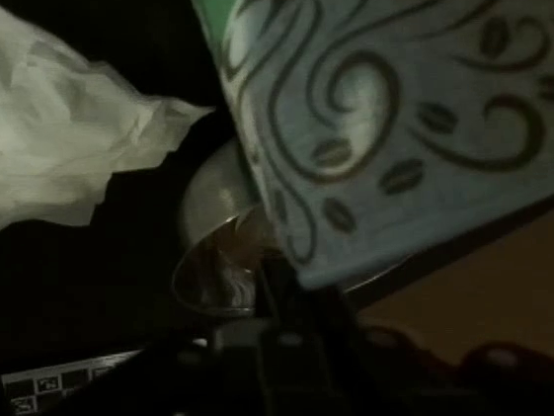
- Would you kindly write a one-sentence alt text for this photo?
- A dim close-up of a container decorated with swirls and coffee beans in front of a shiny metal vessel, with crumpled white material to the left.
- How far is the point at <22, 19> away from the cup at pixel <409, 63>?
- Around 15.5 cm.
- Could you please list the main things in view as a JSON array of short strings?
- ["patterned paper cup or container", "shiny metal cup or bowl", "crumpled white paper or cloth", "black and white checkered pattern", "dark gripper"]
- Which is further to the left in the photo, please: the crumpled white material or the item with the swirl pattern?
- The crumpled white material
- Does the cup at pixel <409, 63> fall at a range of less than 5.5 cm from the camera? Reply YES or NO.
- NO.
